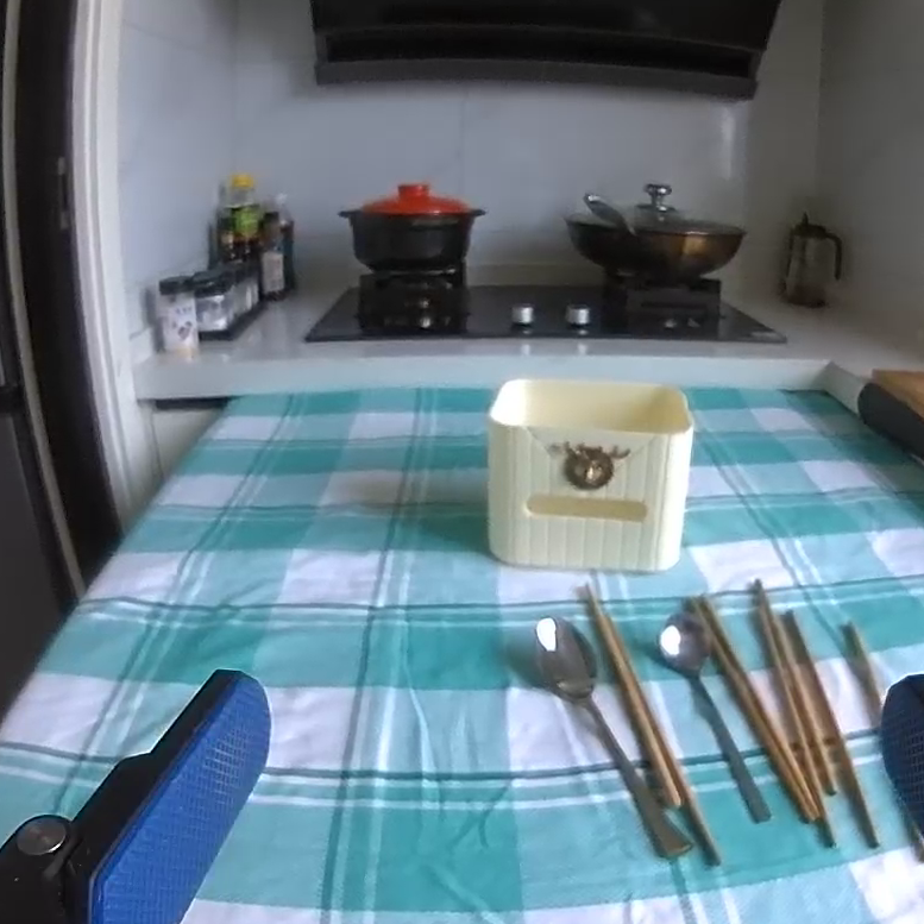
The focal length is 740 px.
is the cream ribbed plastic holder box located at <586, 458> thinner than 10 cm across no
Where along the depth axis is the larger spoon located at <566, 661>, counting from the camera? Reply in plain English. I'd say 47.6 cm.
What's the camera's distance to the smaller spoon located at <685, 646>? Reply in plain English. The camera is 49.7 cm from the smaller spoon located at <685, 646>.
